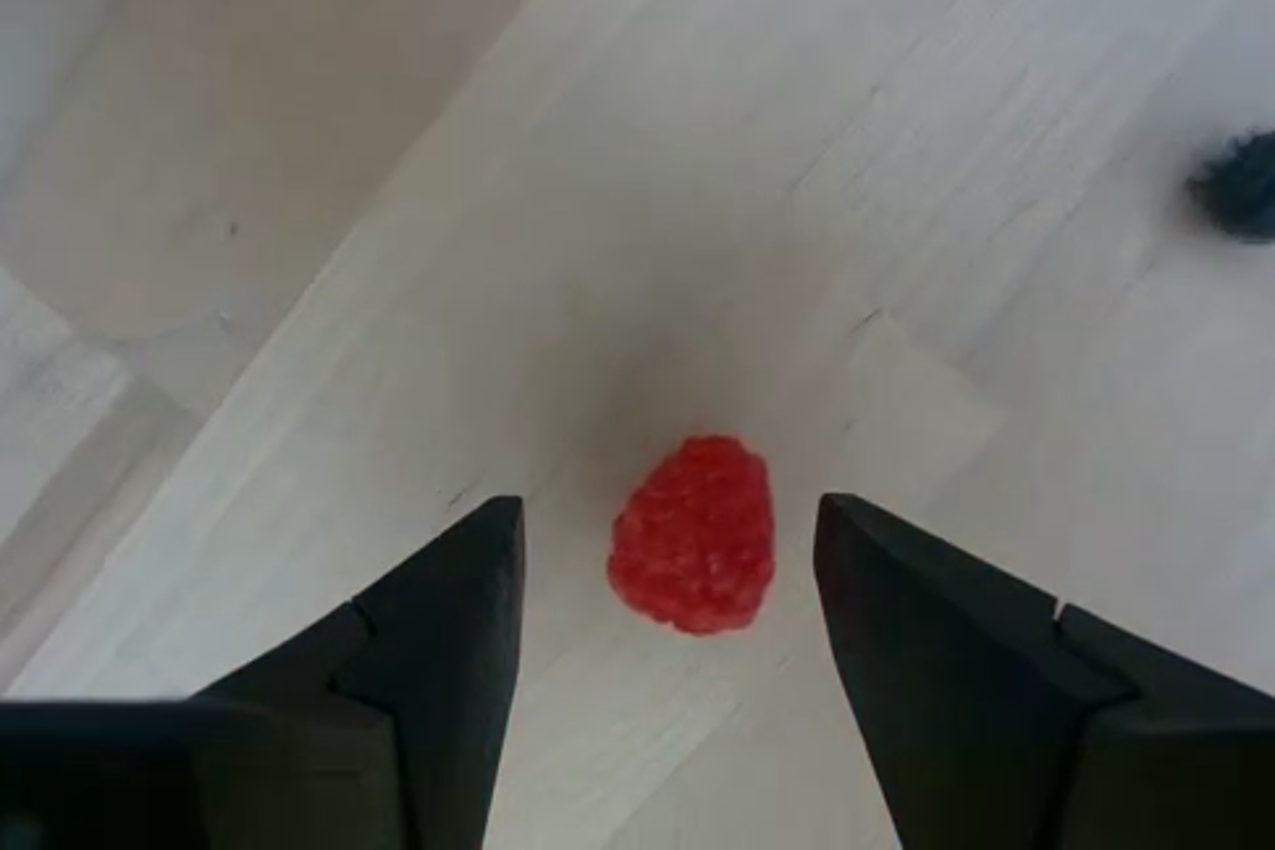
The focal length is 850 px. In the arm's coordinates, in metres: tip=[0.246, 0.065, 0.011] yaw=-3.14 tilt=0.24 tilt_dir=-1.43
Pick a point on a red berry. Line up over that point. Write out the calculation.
Red berry: pixel (696, 536)
Going straight down, the gripper lands at: (649, 515)
Error right in the image ~ 0.007 m
Error up in the image ~ -0.002 m
Image right, in the arm's axes = (cos(yaw), sin(yaw)) = (cos(-3.14), sin(-3.14)) = (-1.000, -0.002)
Image up, in the arm's axes = (-sin(yaw), cos(yaw)) = (0.002, -1.000)
Move = error right * image right + error up * image up = 0.007 * (-1.000, -0.002) + (-0.002) * (0.002, -1.000) = (-0.007, 0.002) m
New position = tip + move = (0.246, 0.065) + (-0.007, 0.002) = (0.239, 0.067) m
Length of the move = sqrt((-0.007)**2 + 0.002**2) = 0.007 m
Lined up before moving (within 0.02 m)? 0.007 < 0.02, so yes
